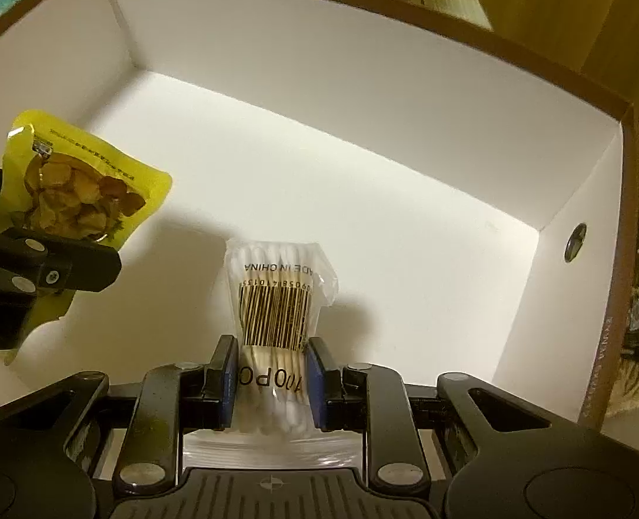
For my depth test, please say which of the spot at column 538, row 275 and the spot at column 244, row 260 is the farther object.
spot at column 538, row 275
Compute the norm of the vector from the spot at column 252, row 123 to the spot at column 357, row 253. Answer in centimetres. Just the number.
11.7
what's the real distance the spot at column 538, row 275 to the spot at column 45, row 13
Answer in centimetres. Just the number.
34.1
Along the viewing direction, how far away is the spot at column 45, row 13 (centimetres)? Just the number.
21.2
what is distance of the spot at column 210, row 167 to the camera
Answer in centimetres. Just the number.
27.2
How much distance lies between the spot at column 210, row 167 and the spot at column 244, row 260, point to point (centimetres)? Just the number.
15.0
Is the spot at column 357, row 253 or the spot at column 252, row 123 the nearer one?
spot at column 357, row 253
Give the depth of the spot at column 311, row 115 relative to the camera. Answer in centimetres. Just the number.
27.4
